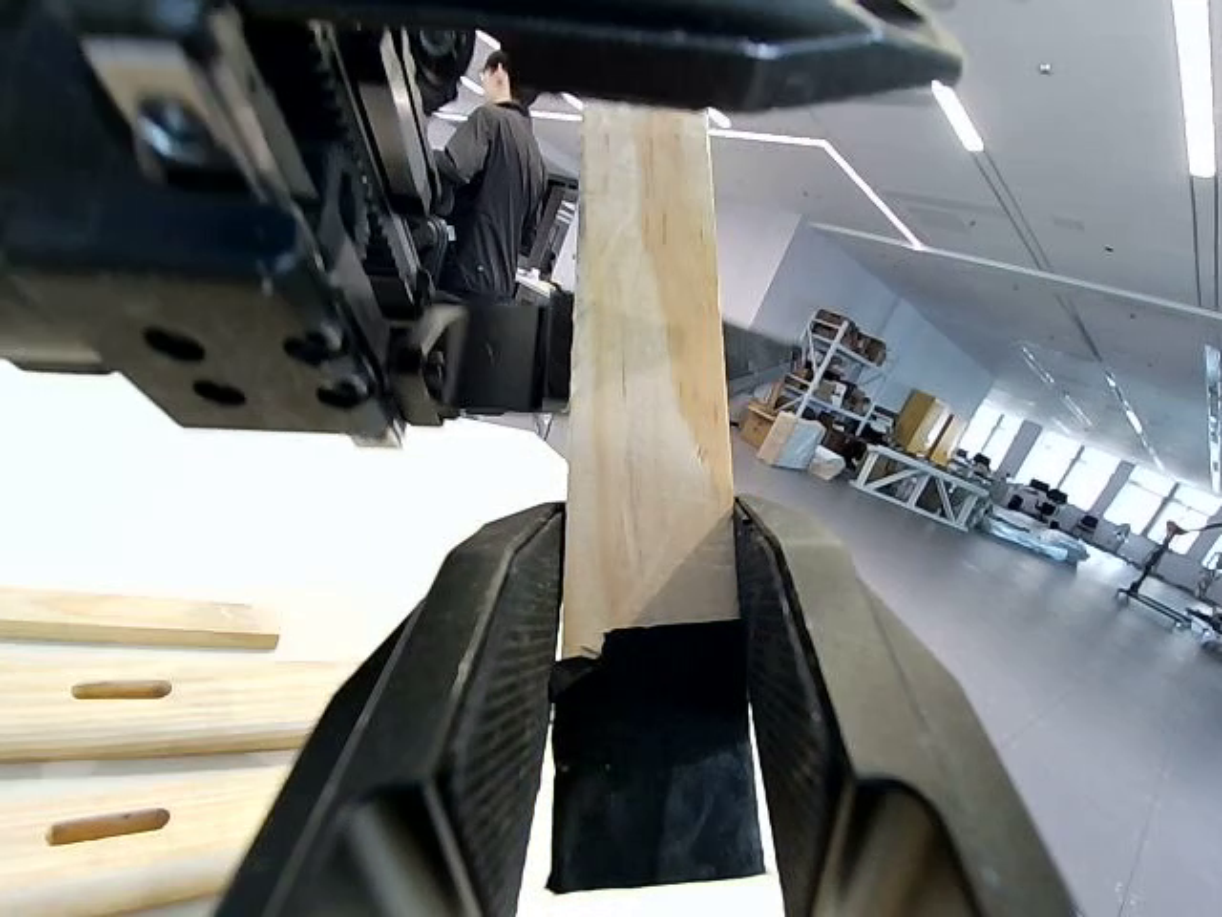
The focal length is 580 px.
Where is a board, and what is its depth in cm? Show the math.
Location: (652, 482)
Opposite edges: (571, 380), (724, 380)
Apparent size = 724 - 571 = 153 px
Real size ≈ 2.9 cm
Distance = focal length * real size / apparent size = 580 * 2.9 / 153 = 11.0 cm
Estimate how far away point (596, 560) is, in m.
0.10
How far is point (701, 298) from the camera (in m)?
0.12
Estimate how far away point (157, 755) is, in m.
0.23
